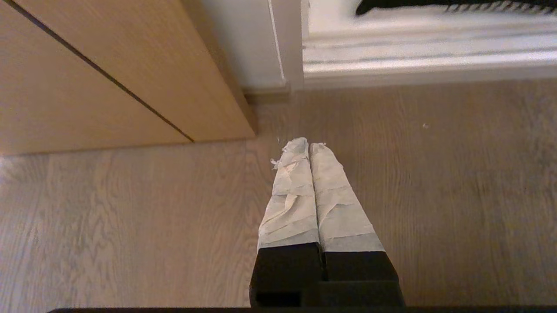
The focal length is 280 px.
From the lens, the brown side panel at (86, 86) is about 0.395 meters away.
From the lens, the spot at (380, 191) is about 0.646 meters away.
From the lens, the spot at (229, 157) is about 0.696 meters away.
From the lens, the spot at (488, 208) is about 0.618 meters away.
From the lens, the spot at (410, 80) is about 0.682 meters away.
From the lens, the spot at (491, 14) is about 0.633 meters away.
